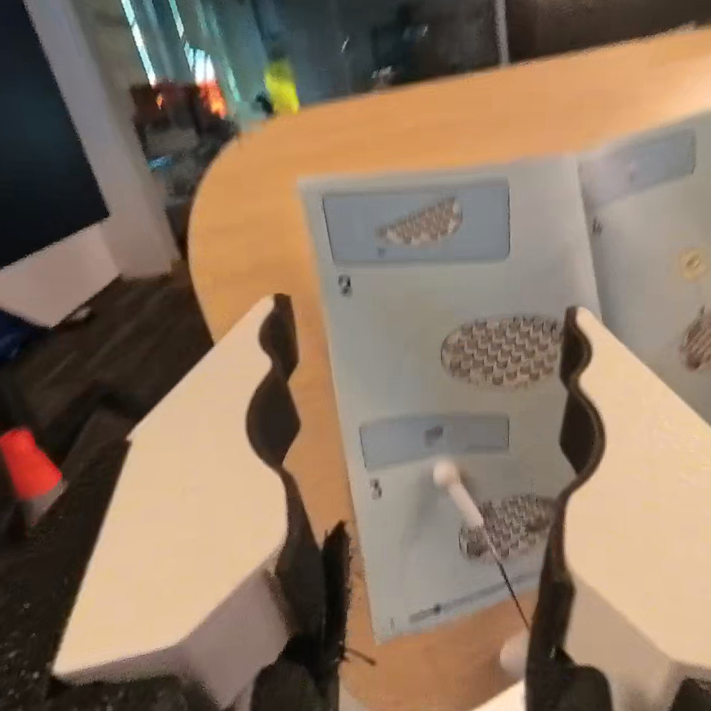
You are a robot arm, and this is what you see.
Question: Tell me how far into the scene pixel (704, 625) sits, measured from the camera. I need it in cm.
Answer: about 6.0 centimeters

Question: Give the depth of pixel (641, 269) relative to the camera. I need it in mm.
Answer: about 228 millimeters

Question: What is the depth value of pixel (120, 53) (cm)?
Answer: about 508.5 centimeters

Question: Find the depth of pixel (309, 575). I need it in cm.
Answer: about 8.2 centimeters

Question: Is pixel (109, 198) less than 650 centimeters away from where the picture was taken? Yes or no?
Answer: yes

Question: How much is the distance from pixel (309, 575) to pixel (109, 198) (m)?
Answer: about 5.331 meters

